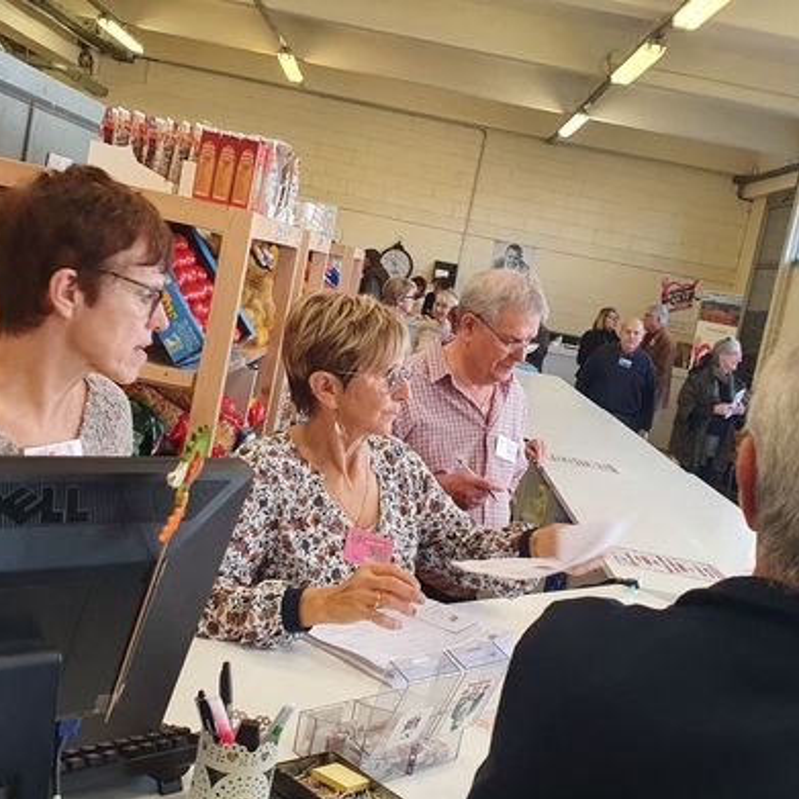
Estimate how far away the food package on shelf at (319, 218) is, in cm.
446.5
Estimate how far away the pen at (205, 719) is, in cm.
117.1
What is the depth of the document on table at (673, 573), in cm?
280.5
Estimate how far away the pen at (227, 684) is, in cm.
123.0
